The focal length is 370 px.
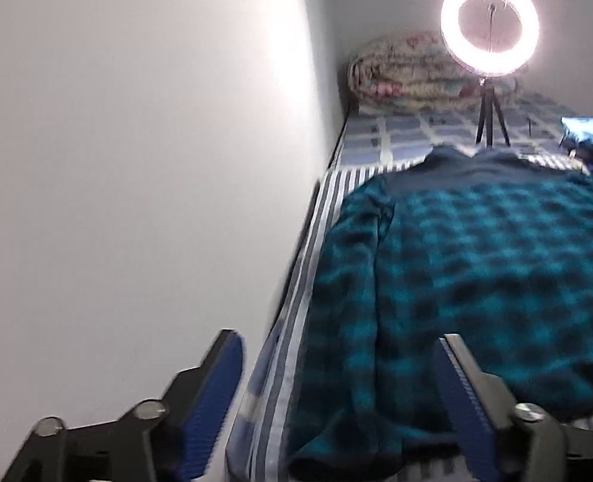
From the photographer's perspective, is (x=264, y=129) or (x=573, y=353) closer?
(x=573, y=353)

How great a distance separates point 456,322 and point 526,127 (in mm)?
1095

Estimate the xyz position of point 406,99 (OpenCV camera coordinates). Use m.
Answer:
(0.435, -0.578, 1.353)

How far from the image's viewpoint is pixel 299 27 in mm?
799

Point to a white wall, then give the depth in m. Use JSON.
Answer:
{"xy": [96, 167], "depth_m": 0.217}

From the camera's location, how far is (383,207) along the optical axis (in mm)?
653

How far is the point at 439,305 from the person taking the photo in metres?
0.421

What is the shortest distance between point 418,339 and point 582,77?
2165 mm

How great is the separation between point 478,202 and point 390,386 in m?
0.445

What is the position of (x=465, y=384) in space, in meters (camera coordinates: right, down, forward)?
(0.041, 0.036, 0.078)

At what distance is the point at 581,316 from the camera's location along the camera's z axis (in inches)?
13.48

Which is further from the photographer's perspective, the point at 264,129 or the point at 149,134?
the point at 264,129

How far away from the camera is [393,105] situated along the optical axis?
1372 mm

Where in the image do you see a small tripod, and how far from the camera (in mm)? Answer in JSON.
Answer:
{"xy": [487, 103], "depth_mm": 895}

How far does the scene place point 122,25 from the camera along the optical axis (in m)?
0.225

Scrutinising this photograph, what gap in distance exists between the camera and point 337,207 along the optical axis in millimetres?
743

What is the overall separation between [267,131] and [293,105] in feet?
0.667

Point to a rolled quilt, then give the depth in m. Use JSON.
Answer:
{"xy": [405, 71], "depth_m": 1.306}

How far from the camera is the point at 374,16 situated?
1.573 meters

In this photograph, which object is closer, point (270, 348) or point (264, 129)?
point (270, 348)
